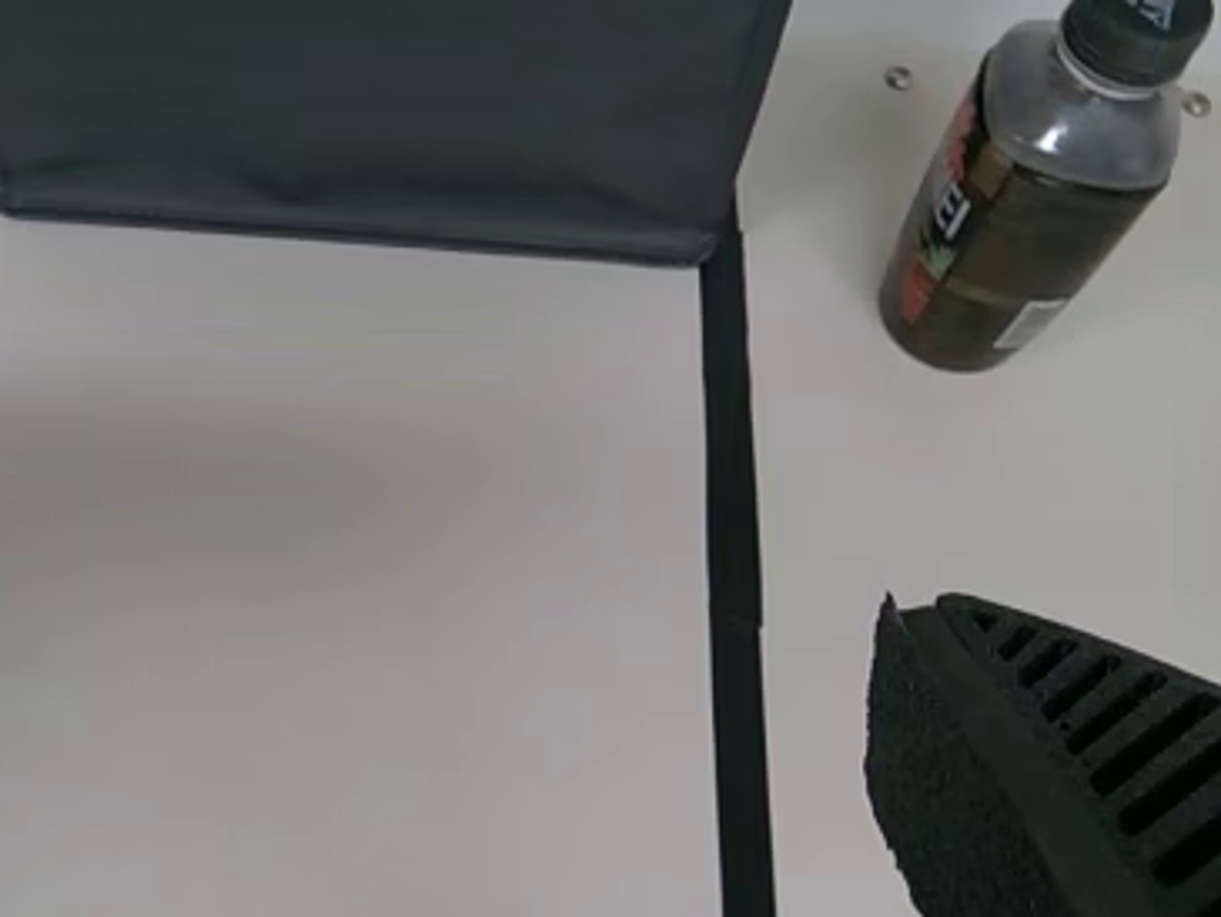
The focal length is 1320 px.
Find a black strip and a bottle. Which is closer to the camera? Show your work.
Black strip: at (730, 453), depth ≈ 50.5 cm
Bottle: at (1065, 135), depth ≈ 42.4 cm
Comparison: 42.4 < 50.5
Answer: bottle
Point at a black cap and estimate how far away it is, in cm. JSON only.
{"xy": [1139, 11], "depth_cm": 39.6}
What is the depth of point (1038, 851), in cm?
8.2
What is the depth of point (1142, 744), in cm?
9.0
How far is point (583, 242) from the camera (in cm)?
53.3
